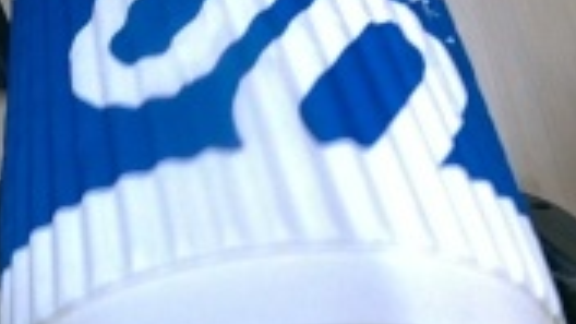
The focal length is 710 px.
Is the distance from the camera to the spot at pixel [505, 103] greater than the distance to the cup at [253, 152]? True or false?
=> true
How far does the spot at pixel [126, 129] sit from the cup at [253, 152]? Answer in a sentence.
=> The real-world distance between the cup at [253, 152] and the spot at pixel [126, 129] is approximately 1.2 centimetres.
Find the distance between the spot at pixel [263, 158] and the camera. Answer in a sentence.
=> The spot at pixel [263, 158] sits 5.8 centimetres from the camera.
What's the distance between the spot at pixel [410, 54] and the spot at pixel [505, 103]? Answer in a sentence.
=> The distance from the spot at pixel [410, 54] to the spot at pixel [505, 103] is 12.3 centimetres.
